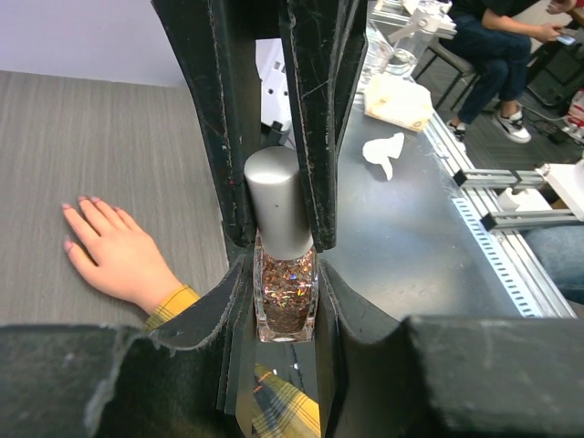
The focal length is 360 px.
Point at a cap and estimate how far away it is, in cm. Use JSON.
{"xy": [278, 205], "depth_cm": 8.8}
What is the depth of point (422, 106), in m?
0.780
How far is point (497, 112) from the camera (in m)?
2.463
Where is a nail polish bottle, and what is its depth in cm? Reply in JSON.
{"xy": [285, 311], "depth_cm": 11.1}
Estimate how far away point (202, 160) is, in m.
0.581
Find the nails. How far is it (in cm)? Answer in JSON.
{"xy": [65, 205], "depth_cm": 44.3}
